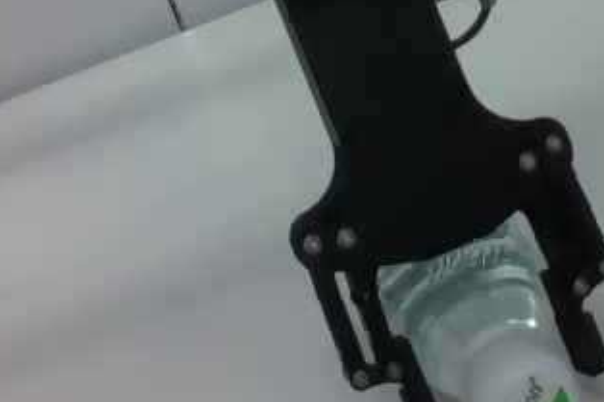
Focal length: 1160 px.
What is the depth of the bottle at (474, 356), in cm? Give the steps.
Physical size ~ 4.5 cm
Edge pixels: (426, 376), (553, 326)
Apparent size = sqrt((553 - 426)**2 + (376 - 326)**2) = 136 px
Depth = focal length * physical size / apparent size = 1160 * 4.5 / 136 = 38.4 cm
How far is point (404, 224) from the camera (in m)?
0.33
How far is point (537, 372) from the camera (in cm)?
33.6
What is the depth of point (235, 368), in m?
0.46
